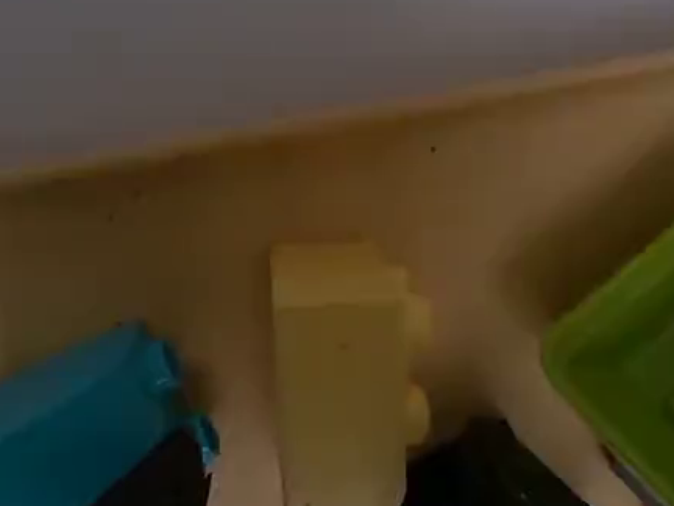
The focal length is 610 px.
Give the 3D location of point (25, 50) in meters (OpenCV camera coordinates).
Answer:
(-0.055, -0.036, 0.106)

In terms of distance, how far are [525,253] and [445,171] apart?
24 mm

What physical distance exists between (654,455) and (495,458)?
0.043 m

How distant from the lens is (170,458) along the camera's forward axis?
0.262ft

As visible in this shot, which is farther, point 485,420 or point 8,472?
point 485,420

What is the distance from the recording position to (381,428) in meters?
0.098

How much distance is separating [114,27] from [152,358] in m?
0.059

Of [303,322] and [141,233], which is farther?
[141,233]

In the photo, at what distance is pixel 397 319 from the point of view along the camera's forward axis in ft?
0.307

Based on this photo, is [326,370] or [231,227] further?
[231,227]

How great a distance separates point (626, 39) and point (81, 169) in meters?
0.107

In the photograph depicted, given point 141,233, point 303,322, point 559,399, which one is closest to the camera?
point 303,322

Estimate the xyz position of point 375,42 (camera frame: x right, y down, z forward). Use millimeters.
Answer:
(7, -39, 113)

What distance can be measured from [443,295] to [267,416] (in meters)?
0.044

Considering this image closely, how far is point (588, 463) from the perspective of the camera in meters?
0.140

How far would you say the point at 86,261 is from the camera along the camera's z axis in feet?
0.371

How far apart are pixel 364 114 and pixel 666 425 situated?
83mm

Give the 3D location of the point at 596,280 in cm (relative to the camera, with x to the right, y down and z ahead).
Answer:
(5.4, 0.6, 12.8)

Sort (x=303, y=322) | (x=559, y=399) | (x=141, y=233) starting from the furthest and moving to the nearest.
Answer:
(x=559, y=399)
(x=141, y=233)
(x=303, y=322)

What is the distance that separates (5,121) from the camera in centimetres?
10.7

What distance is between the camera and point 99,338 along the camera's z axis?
0.116 metres

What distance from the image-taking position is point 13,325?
115mm

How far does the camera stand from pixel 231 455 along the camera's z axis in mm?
127
